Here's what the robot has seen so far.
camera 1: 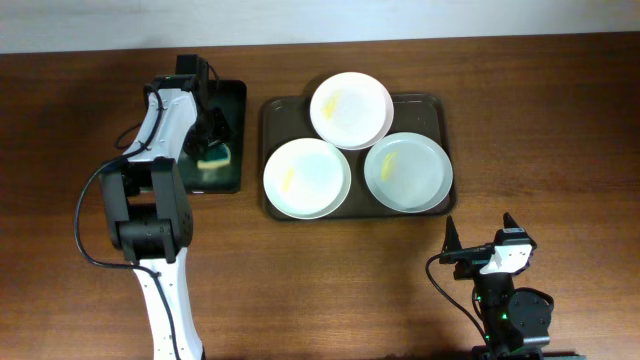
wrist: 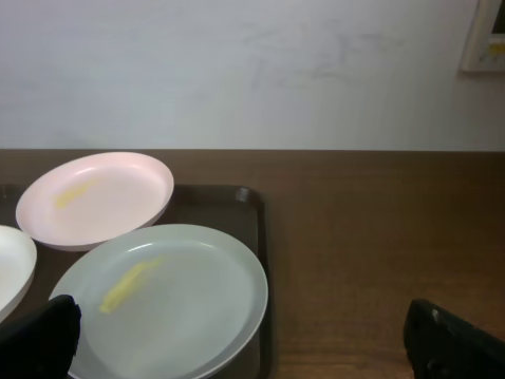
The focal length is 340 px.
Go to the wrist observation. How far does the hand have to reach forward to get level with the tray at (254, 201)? Looks like 13.5 inches.
